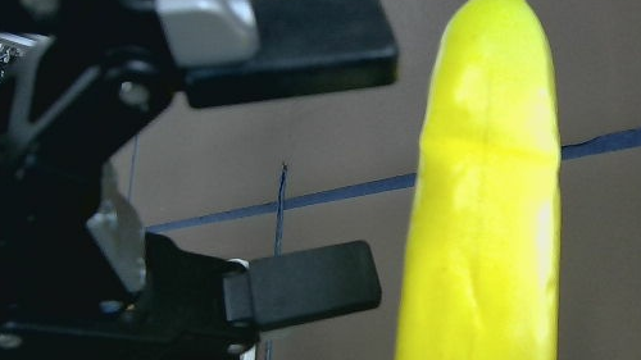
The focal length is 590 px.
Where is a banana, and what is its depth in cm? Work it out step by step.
Pixel: (476, 349)
Edges: (408, 243), (558, 246)
Size in pixels = sqrt((558 - 408)^2 + (246 - 243)^2) = 150 px
Real size: about 3.2 cm
Distance = focal length * real size / size in pixels = 590 * 3.2 / 150 = 12.6 cm
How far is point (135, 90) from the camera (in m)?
0.122
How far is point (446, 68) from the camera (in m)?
0.139
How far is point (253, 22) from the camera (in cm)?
12.6
